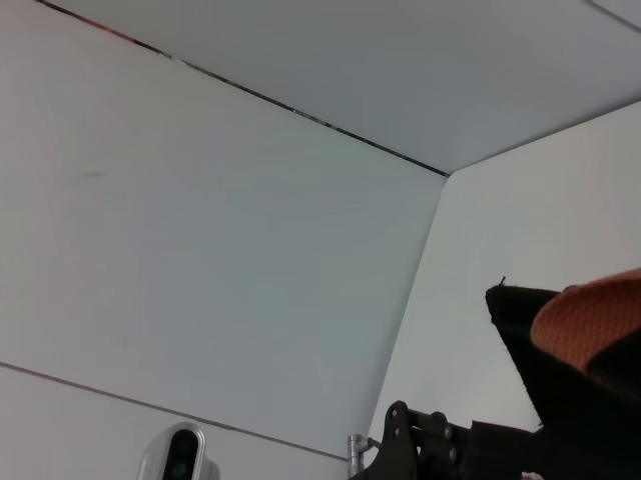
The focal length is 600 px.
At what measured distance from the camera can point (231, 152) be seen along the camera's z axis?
2.498 feet

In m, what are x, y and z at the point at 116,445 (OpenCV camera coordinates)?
(-0.245, 0.238, 0.713)

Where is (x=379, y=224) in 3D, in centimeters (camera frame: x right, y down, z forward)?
(7.0, -2.3, 81.7)

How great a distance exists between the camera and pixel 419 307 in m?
0.773

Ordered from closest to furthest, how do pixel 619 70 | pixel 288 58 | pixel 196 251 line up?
pixel 619 70, pixel 288 58, pixel 196 251

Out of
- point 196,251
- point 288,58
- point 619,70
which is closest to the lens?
point 619,70

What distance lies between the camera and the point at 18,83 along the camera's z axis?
2.280 feet

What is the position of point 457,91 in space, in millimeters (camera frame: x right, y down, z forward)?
(126, -146, 593)

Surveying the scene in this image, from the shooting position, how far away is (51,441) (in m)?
0.694

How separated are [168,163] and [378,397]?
1.328ft

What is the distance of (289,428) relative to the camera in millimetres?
773

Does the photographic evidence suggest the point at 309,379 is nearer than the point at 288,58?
No

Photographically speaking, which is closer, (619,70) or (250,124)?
(619,70)

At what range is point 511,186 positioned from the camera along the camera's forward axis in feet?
2.172

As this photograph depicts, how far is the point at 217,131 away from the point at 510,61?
0.379 m

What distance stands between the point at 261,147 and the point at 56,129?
9.38 inches

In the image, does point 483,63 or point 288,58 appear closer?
point 483,63

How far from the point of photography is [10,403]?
684 mm

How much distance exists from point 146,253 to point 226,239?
9.7 cm

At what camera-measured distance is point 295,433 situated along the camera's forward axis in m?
0.775

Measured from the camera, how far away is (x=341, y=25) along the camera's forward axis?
0.543m

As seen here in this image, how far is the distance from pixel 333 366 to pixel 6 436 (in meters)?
0.385

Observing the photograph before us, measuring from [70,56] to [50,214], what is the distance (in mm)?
185
